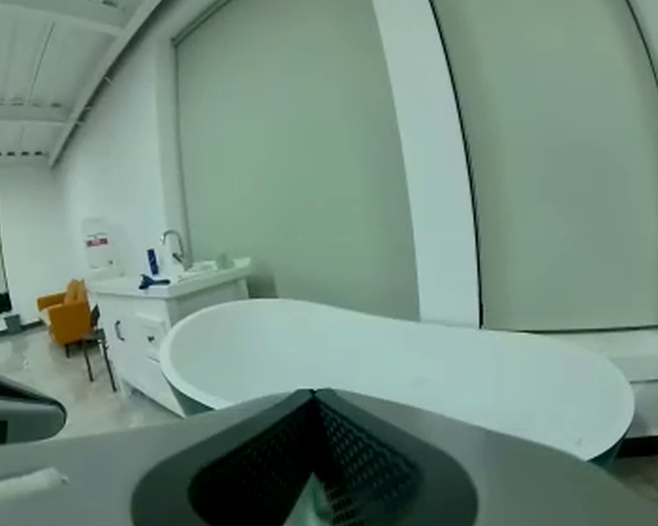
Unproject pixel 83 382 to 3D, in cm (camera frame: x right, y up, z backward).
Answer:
(-188.3, -93.3, -169.1)

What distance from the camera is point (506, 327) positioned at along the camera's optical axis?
0.98m

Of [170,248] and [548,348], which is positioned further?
[170,248]

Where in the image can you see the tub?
(397, 355)

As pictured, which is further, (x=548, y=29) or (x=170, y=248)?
(x=170, y=248)

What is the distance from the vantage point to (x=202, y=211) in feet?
5.57

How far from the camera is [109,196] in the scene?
2.14 meters

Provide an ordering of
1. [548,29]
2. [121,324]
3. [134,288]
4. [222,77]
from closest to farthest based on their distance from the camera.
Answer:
[548,29] < [134,288] < [121,324] < [222,77]

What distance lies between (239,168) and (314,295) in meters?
0.81

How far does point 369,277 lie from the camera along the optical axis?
3.945 ft

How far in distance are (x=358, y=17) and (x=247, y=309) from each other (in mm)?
1326

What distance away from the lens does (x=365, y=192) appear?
3.753 feet

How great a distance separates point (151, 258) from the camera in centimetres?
168.5

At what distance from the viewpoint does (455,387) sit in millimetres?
846

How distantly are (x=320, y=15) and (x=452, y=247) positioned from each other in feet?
3.93

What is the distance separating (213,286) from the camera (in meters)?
1.19

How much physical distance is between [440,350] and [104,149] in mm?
3062

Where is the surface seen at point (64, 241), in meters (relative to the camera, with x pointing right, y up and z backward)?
(-4.055, 0.314, -3.415)
